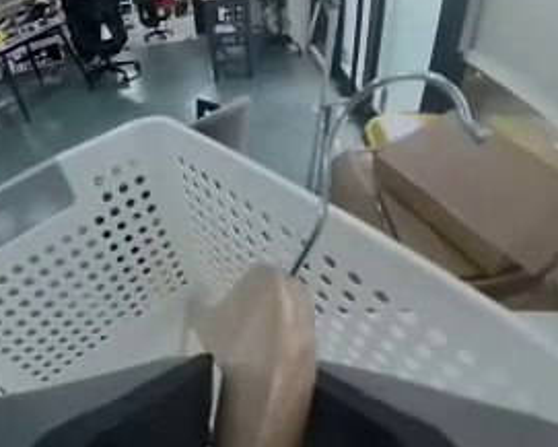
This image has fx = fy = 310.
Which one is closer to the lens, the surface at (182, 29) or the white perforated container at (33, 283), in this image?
the white perforated container at (33, 283)
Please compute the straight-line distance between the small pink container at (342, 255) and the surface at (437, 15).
This photo doesn't show any small pink container.
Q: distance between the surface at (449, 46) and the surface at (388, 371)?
132.1 cm
